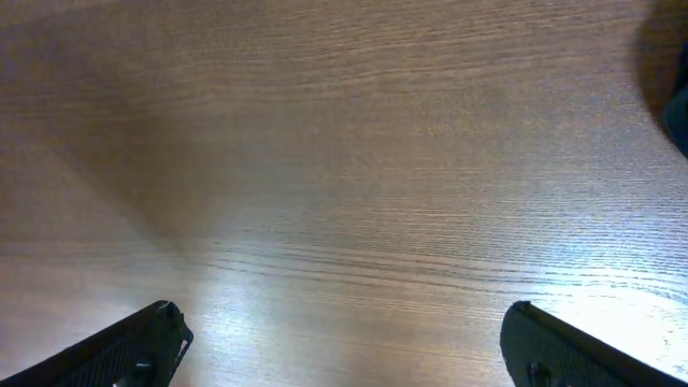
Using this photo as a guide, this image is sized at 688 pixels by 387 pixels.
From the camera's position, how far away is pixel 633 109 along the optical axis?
0.758 feet

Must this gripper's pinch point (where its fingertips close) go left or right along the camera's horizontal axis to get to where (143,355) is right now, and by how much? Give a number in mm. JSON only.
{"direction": "left", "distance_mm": 45}

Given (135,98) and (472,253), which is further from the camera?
(135,98)

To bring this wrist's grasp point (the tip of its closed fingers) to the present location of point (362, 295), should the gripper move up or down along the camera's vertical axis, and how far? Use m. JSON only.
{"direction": "down", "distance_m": 0.062}

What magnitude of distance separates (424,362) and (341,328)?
0.280 feet

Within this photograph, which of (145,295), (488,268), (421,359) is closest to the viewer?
(488,268)

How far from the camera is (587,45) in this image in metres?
0.229

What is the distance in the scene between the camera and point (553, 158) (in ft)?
0.830

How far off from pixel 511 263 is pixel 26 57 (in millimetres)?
514

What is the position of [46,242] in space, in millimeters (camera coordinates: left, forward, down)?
(371, 436, 63)

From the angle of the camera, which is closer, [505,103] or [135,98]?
[505,103]

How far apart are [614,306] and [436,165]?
0.582 feet

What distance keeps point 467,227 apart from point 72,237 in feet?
1.477

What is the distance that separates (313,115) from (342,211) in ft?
0.284

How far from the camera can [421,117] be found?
27.0 cm

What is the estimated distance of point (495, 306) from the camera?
29.7cm

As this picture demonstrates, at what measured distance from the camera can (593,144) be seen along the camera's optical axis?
0.243m

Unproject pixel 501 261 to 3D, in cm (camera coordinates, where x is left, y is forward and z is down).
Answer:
(-13.2, 28.5, 5.7)

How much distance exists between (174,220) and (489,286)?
0.314 m

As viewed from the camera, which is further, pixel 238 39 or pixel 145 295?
pixel 145 295

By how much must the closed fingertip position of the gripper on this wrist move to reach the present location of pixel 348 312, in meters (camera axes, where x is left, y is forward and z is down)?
(-0.008, 0.245, 0.082)

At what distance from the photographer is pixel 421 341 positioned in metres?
0.326

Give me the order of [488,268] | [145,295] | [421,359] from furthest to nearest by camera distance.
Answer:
[145,295] → [421,359] → [488,268]

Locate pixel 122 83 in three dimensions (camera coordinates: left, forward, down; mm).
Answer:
(214, 337, -107)

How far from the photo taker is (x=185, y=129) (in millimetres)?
333

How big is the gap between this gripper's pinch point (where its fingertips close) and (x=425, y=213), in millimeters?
209

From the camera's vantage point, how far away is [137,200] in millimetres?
374
